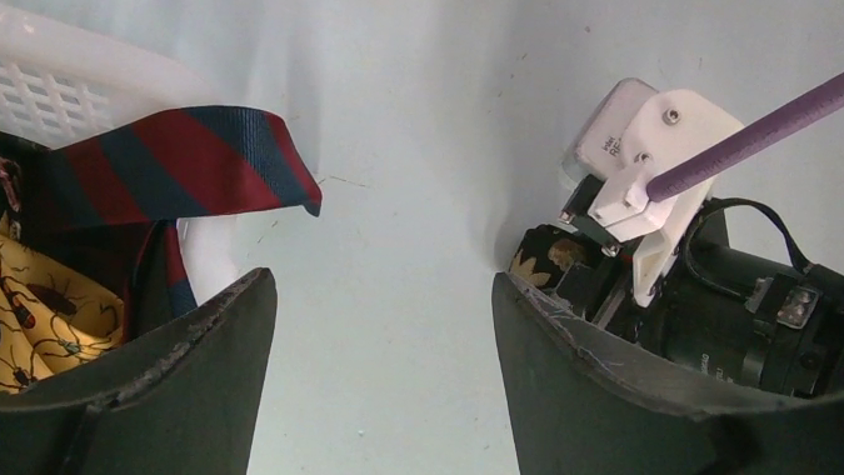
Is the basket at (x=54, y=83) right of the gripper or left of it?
My answer: left.
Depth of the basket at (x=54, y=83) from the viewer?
Close to 17.9 cm.
